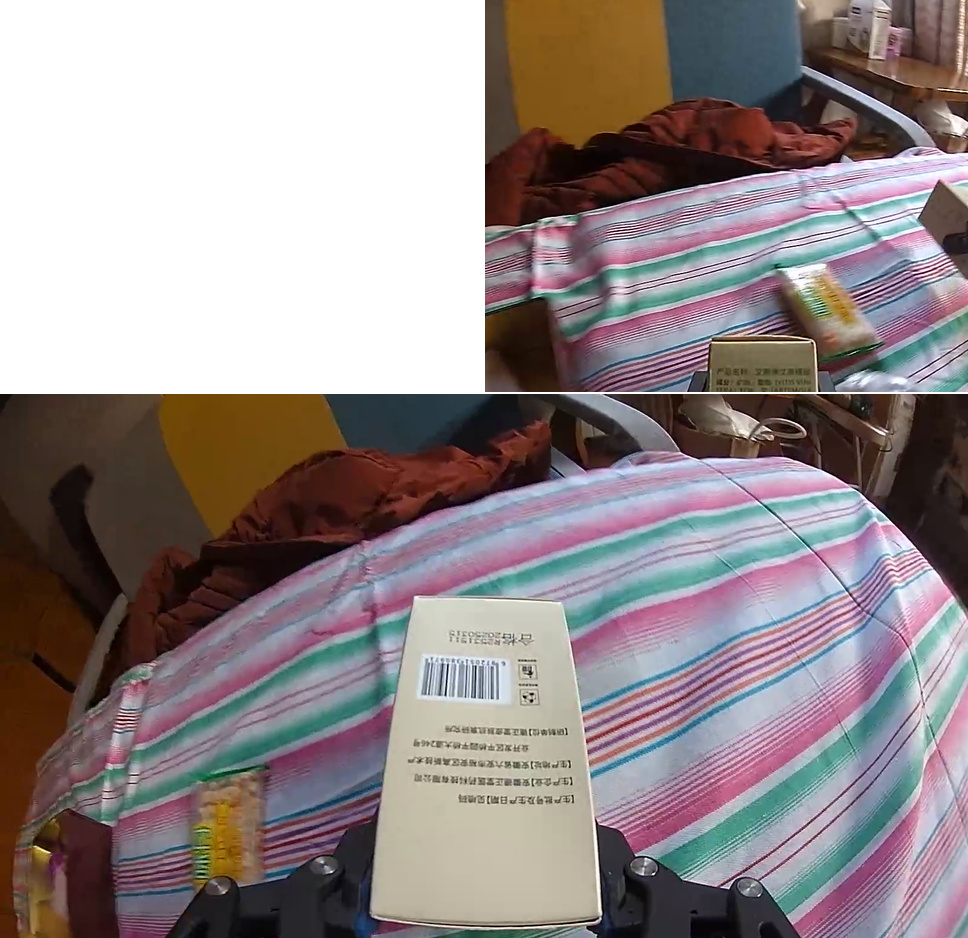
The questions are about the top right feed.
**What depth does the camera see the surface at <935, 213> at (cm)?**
33.0 cm

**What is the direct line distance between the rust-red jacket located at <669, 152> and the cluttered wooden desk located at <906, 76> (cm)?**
84.9 cm

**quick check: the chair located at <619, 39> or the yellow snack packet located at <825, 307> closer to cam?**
the yellow snack packet

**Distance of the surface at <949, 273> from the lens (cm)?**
35.1 cm

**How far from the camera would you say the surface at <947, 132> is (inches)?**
41.8 in

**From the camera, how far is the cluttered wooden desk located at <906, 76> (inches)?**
41.5 in

